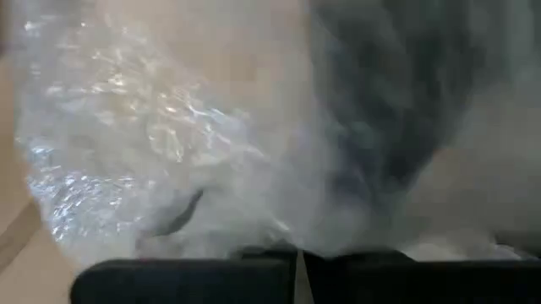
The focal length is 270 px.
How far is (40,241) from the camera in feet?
0.526

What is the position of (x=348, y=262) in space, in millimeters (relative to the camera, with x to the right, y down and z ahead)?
(16, 23, 59)

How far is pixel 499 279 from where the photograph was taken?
0.035 m

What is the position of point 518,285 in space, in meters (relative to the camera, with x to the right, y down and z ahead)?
(0.032, 0.017, 0.035)

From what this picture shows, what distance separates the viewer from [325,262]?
7.2 centimetres

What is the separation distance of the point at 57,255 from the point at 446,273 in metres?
0.199

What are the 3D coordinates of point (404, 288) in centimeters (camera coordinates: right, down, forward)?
(1.8, 1.9, 3.8)

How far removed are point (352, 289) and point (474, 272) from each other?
25mm

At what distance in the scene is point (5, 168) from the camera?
0.567 ft

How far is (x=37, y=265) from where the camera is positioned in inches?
6.09

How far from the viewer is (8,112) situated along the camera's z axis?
0.189m

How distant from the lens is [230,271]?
0.112ft

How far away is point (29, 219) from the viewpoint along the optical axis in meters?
0.164

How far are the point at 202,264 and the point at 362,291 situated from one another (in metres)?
0.032

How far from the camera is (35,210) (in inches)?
6.57
